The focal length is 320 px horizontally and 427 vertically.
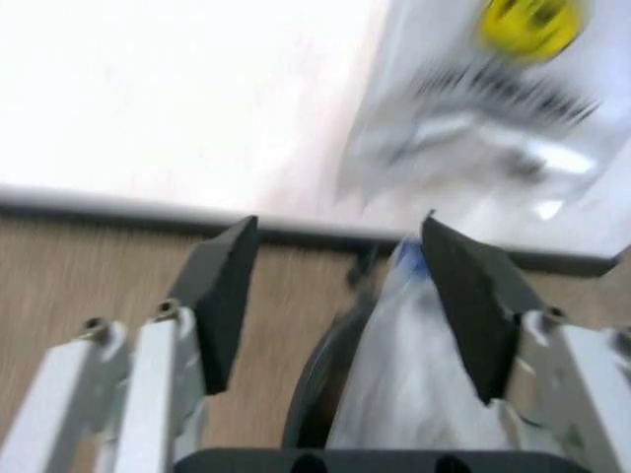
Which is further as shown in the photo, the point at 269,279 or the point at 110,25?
the point at 269,279

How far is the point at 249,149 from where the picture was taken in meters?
0.424

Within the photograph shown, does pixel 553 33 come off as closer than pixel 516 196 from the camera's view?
Yes

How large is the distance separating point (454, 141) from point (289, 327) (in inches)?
12.16

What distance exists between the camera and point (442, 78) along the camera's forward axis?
32.9cm

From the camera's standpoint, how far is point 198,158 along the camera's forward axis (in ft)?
1.400

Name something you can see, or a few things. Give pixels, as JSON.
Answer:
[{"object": "garbage bag", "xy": [415, 384]}, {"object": "trash bin", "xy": [314, 394]}]

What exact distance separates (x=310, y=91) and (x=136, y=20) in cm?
18.5

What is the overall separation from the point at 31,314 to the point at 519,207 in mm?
749

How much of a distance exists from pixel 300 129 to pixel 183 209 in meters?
0.208

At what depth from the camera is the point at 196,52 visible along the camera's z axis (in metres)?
0.339

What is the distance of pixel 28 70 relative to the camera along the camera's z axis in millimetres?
337

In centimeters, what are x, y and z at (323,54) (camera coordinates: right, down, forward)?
(1.0, -15.0, 35.1)

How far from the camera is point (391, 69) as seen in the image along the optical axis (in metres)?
0.277

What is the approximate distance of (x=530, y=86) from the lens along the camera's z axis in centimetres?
35.0

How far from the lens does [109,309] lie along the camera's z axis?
1.503 feet

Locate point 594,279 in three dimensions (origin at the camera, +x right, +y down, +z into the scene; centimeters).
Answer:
(61.4, 6.8, 70.7)

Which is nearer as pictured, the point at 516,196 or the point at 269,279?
the point at 516,196
